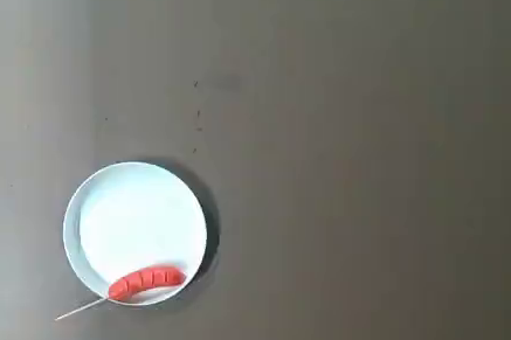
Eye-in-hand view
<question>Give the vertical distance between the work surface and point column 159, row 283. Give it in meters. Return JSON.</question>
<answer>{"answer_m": 0.019}</answer>
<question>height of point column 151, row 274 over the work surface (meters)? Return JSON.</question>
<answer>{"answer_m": 0.019}</answer>
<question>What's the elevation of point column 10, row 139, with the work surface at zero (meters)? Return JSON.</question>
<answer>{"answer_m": 0.000}</answer>
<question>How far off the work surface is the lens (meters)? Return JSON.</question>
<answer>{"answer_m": 0.589}</answer>
